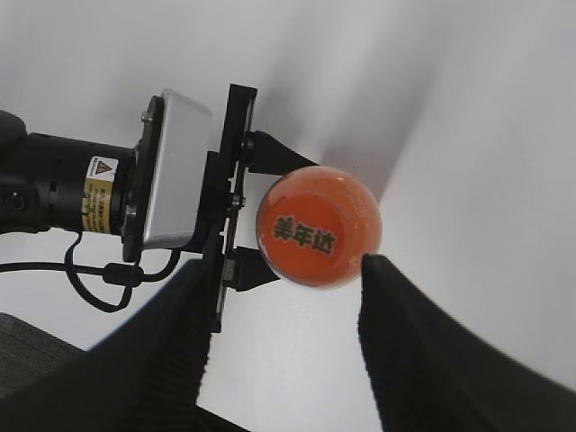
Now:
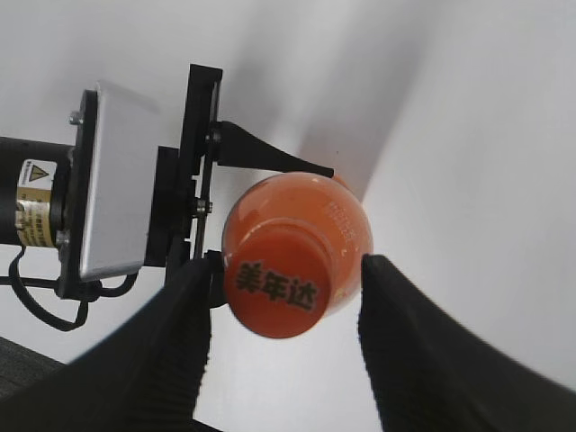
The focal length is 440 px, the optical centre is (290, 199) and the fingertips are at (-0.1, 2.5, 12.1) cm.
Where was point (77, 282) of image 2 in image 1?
[140, 247]
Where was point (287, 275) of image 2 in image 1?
[312, 226]
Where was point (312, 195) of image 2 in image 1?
[331, 181]
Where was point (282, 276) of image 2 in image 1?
[308, 227]
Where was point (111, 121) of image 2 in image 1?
[174, 119]
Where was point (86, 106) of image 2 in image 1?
[155, 108]
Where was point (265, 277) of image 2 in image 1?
[296, 228]
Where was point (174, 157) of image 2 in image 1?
[215, 158]
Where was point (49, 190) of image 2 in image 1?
[111, 182]
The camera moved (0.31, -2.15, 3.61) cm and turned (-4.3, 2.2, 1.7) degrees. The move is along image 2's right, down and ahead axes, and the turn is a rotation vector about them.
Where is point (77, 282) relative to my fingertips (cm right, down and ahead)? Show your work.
Same point in image 1: (140, 247)
Lens distortion: small
Corrected for the turn = (140, 247) rotated by (4.3, -2.2, -1.7) degrees = (123, 219)
Shift in y = 219 − 282 = -63 px
Pixels from centre = 219 − 199 = 20 px
Depth = (focal length × move down − pixels from centre × move ahead) ÷ shift = (440 × (-2.15) − 20 × 3.61) ÷ (-63) = (-946 − 72.2) ÷ (-63) = -1018.2 ÷ (-63) = 16.2 cm
Right of the camera ≈ -7.7 cm
Down from the camera ≈ 3.0 cm
From the fingertips = (right, down, depth) − fingertips = (-7.7, 3.0, 16.2) − (-0.1, 2.5, 12.1) = (-7.6, 0.5, 4.1) cm
Is that point where the fingertips would close? no
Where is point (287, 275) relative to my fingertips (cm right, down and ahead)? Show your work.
Same point in image 1: (312, 226)
Lens distortion: small
Corrected for the turn = (312, 226) rotated by (4.3, -2.2, -1.7) degrees = (295, 193)
Shift in y = 193 − 275 = -82 px
Pixels from centre = 193 − 199 = -6 px
Depth = (focal length × move down − pixels from centre × move ahead) ÷ shift = (440 × (-2.15) − (-6) × 3.61) ÷ (-82) = (-946 − (-21.66)) ÷ (-82) = -924.34 ÷ (-82) = 11.3 cm
Right of the camera = (x − centre x) × depth ÷ focal length = (287 − 290) × 11.3 ÷ 440 = -0.1 cm
Down from the camera = (y − centre y) × depth ÷ focal length = (275 − 199) × 11.3 ÷ 440 = 2.0 cm
From the fingertips = (right, down, depth) − fingertips = (-0.1, 2.0, 11.3) − (-0.1, 2.5, 12.1) = (0.0, -0.5, -0.8) cm
Is that point where the fingertips would close? yes
